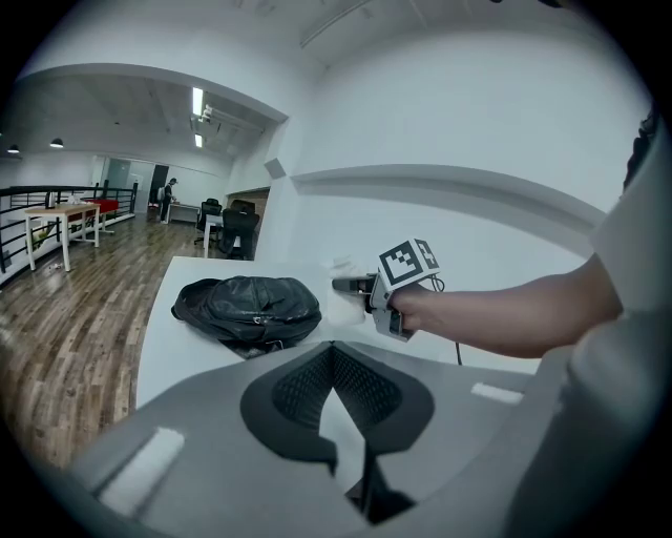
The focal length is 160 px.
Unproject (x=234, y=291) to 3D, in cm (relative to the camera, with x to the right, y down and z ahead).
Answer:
(-28.1, 7.2, 41.5)

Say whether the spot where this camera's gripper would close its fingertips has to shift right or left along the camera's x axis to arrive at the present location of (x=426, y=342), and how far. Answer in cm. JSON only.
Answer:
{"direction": "right", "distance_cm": 37.0}

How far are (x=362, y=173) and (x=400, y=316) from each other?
3.344ft

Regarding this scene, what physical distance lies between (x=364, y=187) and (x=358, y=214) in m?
0.201

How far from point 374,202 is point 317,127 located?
101.4cm

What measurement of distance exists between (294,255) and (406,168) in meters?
1.241

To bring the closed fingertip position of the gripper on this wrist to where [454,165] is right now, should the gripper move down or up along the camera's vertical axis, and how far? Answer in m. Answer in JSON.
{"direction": "up", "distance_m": 0.486}

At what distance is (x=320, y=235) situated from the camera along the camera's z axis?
4.338 feet

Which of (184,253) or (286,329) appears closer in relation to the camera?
(286,329)

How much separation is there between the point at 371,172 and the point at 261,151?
2759 mm

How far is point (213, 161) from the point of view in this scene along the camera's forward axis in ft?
13.290

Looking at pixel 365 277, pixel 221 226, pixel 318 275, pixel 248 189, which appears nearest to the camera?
pixel 365 277

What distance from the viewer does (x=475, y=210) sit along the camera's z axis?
578mm

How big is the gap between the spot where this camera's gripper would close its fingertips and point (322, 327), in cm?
41.3

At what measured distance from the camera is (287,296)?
41.6 centimetres

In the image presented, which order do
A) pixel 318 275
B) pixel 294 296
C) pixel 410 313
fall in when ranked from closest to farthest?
pixel 410 313
pixel 294 296
pixel 318 275

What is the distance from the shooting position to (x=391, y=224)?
35.13 inches

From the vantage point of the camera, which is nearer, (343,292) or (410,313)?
(410,313)

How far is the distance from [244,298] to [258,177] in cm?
277.6

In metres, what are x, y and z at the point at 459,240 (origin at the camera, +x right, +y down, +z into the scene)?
(0.609, -0.127, 0.635)

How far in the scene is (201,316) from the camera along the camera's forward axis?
0.899 ft

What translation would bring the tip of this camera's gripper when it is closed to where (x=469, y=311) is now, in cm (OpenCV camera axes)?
(16.7, 0.4, 5.1)

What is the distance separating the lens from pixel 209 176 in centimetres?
417.5

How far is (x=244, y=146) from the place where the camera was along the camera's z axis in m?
3.914

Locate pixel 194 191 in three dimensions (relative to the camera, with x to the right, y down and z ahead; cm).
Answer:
(-461.2, -252.6, 405.3)

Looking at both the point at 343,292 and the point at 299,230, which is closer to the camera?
the point at 343,292

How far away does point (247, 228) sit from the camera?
204.3 cm
